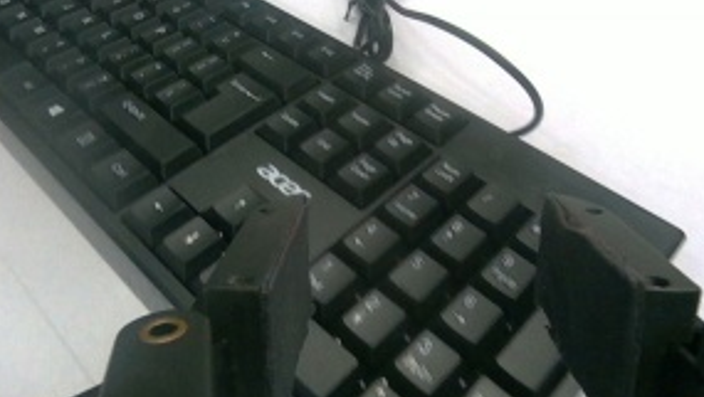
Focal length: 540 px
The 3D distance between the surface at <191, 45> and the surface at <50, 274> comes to 112mm.
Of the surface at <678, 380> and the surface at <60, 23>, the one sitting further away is the surface at <60, 23>.
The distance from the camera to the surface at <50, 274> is 183mm.
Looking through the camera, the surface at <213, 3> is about 269mm away.
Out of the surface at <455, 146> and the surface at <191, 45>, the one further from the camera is the surface at <191, 45>.
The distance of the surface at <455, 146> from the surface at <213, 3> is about 150mm.
